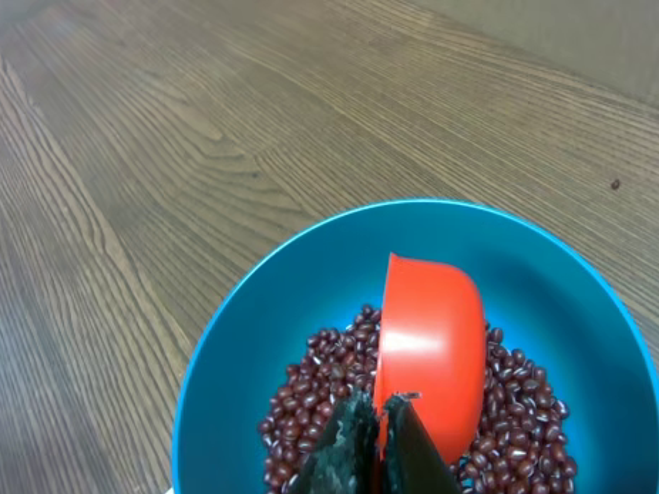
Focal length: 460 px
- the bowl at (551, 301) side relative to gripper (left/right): right
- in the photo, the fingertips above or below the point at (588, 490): above
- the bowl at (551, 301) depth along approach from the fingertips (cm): 9.9
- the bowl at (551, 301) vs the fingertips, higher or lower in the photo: higher
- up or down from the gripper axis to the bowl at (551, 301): down
